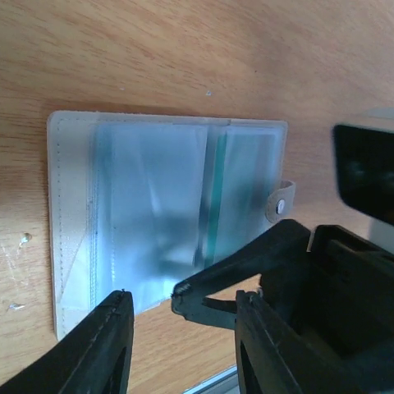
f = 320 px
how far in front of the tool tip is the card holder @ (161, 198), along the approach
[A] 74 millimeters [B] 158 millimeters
[A] 74 millimeters
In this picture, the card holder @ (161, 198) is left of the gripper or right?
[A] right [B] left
[B] left
